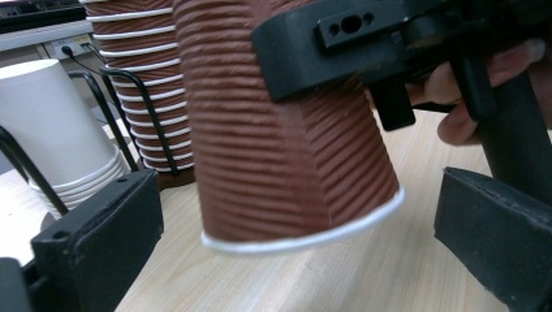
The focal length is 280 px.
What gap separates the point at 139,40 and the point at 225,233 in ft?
0.722

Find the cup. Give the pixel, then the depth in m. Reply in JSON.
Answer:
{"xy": [287, 150], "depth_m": 0.079}

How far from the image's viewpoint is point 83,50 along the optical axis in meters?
1.332

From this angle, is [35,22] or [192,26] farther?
[35,22]

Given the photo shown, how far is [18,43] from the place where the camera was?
1.151 meters

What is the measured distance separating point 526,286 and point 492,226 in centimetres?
1.5

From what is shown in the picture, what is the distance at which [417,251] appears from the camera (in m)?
0.212

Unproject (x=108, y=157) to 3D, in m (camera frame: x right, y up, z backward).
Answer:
(-0.151, -0.001, -0.253)

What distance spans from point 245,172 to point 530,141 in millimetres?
112

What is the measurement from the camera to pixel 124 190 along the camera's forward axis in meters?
0.086

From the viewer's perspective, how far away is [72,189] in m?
0.233

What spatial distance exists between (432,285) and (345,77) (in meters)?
0.182

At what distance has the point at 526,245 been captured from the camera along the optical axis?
67mm

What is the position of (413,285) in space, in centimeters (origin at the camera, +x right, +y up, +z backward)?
(9.3, -8.8, -19.1)

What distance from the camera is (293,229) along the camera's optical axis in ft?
0.260

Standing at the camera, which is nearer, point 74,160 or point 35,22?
point 74,160

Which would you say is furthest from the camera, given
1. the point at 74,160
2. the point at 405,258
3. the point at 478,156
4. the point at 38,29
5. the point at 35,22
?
the point at 38,29

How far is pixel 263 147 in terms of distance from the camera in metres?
0.079
